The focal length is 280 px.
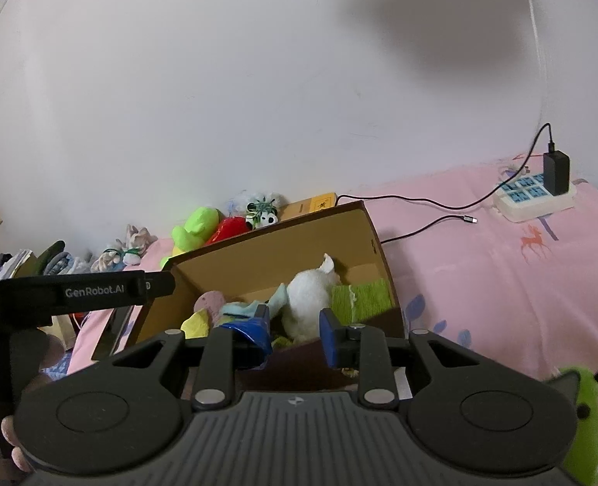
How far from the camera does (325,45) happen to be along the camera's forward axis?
46.2 centimetres

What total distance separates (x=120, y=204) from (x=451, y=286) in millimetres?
862

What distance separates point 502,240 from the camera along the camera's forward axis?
1.202 feet

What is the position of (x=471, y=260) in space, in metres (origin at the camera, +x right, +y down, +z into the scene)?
(0.251, 0.025, 0.366)

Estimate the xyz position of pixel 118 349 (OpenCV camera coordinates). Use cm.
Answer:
(-38.1, 22.5, 49.3)

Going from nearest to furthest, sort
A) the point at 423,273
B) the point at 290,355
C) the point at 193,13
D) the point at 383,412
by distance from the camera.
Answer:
the point at 383,412, the point at 290,355, the point at 423,273, the point at 193,13

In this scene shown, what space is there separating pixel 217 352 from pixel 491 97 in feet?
2.217

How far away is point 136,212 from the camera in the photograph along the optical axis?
75.6cm

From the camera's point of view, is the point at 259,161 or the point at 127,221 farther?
the point at 127,221

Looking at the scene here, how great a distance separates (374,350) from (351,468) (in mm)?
44

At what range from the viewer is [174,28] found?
1.474 ft

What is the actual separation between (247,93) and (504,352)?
62.1 cm

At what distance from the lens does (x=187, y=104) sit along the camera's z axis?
1.833 ft

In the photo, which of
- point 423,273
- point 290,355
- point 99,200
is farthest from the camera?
point 99,200

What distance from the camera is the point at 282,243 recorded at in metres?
0.427

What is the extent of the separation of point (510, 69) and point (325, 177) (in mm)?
511

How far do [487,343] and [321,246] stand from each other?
0.268 meters

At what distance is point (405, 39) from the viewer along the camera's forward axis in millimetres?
429

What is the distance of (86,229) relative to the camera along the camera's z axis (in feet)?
2.719

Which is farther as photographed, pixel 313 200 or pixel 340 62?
pixel 313 200

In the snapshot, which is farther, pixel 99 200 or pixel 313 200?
pixel 99 200

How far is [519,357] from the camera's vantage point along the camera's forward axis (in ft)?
0.740

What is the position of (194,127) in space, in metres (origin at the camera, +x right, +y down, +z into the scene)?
(-0.240, -0.264, 0.594)
